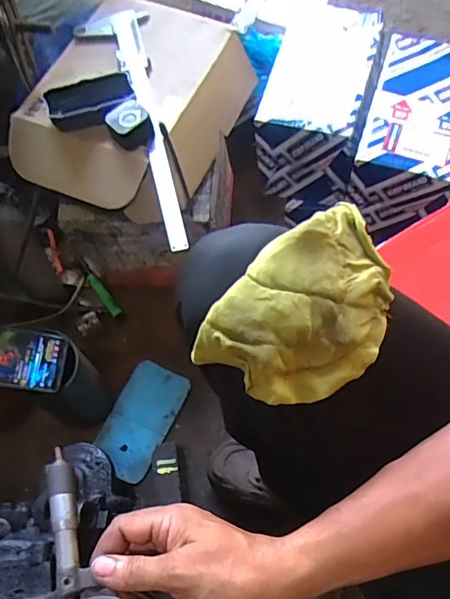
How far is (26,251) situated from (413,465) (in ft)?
2.231

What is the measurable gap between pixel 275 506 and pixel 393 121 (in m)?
0.518

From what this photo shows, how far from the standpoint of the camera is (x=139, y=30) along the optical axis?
779 mm

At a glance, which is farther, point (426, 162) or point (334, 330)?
point (426, 162)

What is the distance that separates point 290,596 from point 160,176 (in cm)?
52.3

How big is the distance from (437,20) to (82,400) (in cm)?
103.4

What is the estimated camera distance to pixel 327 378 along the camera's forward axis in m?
0.305

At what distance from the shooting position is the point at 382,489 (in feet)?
0.938

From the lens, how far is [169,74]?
0.732 m

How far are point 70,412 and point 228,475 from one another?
0.250 metres

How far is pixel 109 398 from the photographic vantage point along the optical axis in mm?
742

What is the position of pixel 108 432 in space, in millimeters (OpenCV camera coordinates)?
(-184, 222, 731)

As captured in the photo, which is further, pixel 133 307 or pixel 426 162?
pixel 133 307

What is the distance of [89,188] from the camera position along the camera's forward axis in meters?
0.669

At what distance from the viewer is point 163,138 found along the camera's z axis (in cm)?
67.0

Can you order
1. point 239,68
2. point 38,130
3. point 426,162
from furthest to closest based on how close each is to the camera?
point 239,68
point 38,130
point 426,162

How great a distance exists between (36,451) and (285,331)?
1.888 feet

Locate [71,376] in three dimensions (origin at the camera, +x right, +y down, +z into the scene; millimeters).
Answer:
(-195, 111, 614)

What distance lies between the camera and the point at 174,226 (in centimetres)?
59.7

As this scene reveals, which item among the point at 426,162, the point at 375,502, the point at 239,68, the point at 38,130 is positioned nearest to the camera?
the point at 375,502

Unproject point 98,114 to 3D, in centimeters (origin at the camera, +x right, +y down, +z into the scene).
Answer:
(-15.4, -21.2, 68.7)

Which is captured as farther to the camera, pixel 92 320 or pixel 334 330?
pixel 92 320

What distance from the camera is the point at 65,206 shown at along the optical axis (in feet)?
2.363
